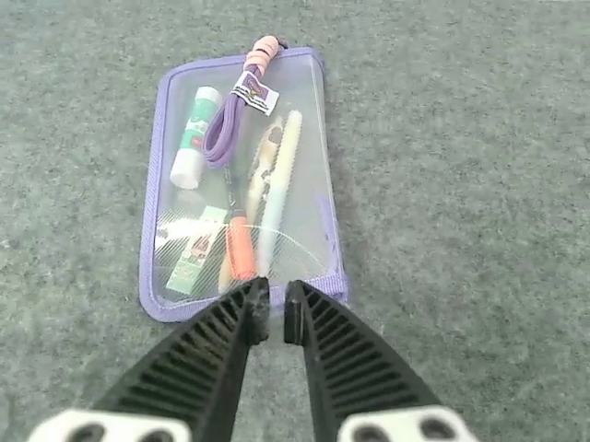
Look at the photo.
Is the orange pen located at [238, 255] more in the foreground than the white glue stick located at [191, 138]? (Y/N)
Y
Looking at this photo, what's the depth of the purple strap located at [229, 124], in cm?
around 29.3 cm
Quick one: depth of the pouch located at [312, 176], in cm?
around 29.9 cm
From the camera, how far is the cream pen located at [278, 184], in cm?
around 29.6 cm
Say the depth of the point at [123, 39]. Give it in cm.
around 38.9 cm
The white glue stick located at [191, 138] to the purple strap located at [229, 124], how far, in cm?
around 3.2 cm
Let me know the depth of the point at [435, 128]. Give it in cm.
around 31.8 cm
What is the depth value of the point at [221, 420], in cm?
around 8.8 cm
